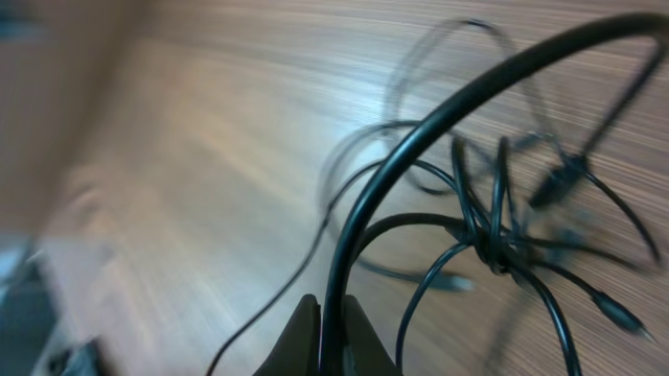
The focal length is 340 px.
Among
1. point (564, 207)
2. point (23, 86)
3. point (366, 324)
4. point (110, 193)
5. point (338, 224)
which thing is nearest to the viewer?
point (366, 324)

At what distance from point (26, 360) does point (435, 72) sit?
330.8 cm

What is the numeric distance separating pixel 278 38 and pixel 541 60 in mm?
405

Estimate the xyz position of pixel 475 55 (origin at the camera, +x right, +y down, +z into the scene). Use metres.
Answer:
(0.118, -0.108, 0.275)

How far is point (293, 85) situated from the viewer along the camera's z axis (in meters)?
0.389

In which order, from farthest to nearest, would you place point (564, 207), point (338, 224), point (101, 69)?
1. point (101, 69)
2. point (338, 224)
3. point (564, 207)

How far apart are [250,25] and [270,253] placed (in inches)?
12.27

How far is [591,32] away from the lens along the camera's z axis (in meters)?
0.066

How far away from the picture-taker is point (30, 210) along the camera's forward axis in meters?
0.730

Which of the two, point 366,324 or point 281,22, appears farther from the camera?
point 281,22

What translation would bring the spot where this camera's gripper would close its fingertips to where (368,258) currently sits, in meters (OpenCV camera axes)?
(0.032, 0.026, 0.197)

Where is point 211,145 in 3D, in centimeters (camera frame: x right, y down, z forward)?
(-16.0, -5.6, 45.3)

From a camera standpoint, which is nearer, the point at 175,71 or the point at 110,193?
the point at 175,71

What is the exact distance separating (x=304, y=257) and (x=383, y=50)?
21.4 centimetres

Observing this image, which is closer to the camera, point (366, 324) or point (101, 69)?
point (366, 324)

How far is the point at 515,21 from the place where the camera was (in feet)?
0.860

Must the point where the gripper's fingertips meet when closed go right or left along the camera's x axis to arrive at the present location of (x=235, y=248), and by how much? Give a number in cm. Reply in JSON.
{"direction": "left", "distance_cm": 10.8}

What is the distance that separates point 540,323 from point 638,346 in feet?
0.151

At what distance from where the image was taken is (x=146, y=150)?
1.810 feet

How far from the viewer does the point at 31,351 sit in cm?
235.2

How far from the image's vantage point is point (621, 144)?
21.0 centimetres

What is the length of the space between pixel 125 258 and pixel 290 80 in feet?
1.245

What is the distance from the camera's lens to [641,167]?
203 millimetres

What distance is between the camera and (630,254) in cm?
19.8

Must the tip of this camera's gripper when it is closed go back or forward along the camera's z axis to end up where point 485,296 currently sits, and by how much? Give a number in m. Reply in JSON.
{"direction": "forward", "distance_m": 0.141}

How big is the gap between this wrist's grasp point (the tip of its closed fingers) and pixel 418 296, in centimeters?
18.6

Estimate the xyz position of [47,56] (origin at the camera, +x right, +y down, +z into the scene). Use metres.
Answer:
(-0.543, -0.250, 0.643)
